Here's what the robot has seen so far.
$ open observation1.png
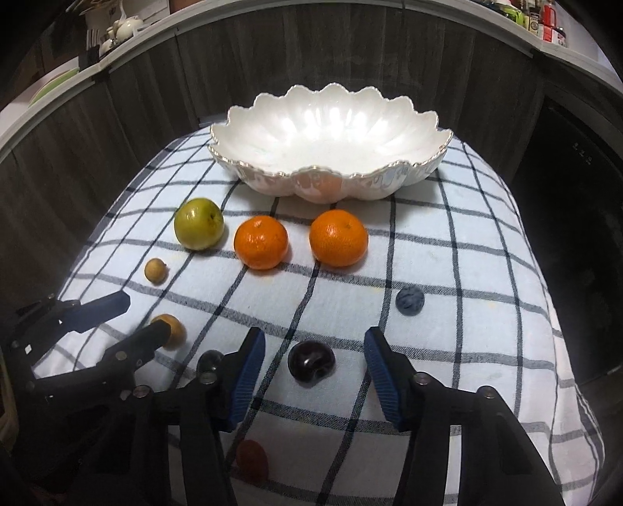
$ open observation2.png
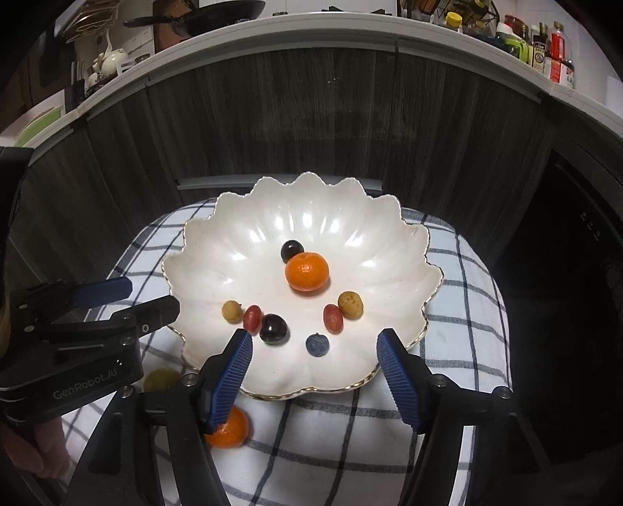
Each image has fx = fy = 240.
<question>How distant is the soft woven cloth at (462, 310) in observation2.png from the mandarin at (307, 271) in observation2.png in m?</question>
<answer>0.189</answer>
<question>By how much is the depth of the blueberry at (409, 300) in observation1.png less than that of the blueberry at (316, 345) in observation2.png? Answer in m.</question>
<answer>0.056</answer>
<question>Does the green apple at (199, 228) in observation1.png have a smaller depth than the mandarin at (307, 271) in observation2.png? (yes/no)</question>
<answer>Yes</answer>
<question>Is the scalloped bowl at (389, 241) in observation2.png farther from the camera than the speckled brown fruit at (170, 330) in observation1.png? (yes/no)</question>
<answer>Yes</answer>
